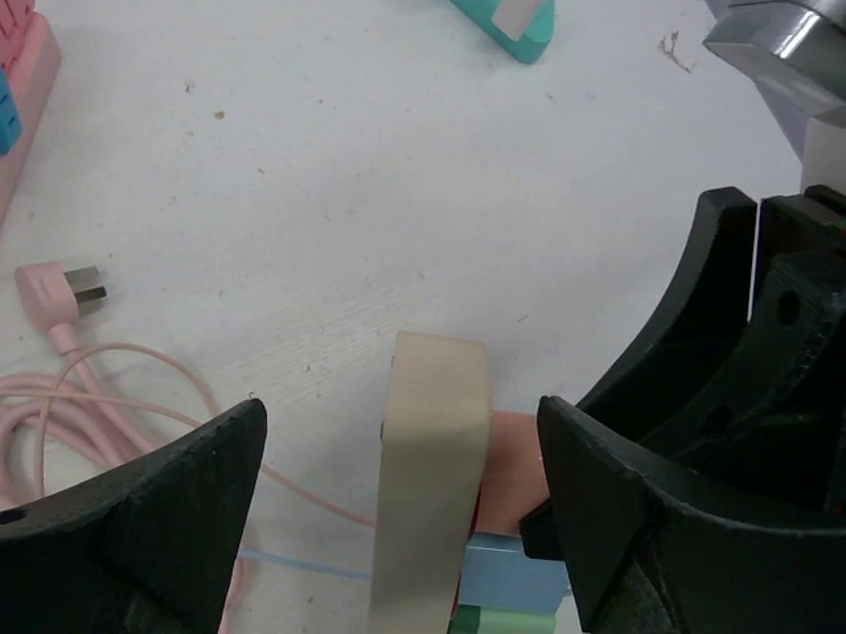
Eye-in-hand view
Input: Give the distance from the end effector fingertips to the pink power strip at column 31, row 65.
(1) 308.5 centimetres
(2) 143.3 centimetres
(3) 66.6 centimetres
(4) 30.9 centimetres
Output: (4) 30.9 centimetres
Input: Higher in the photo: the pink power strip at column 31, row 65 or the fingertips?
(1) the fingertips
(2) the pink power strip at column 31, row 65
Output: (2) the pink power strip at column 31, row 65
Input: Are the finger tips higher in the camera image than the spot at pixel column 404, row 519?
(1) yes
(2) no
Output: (1) yes
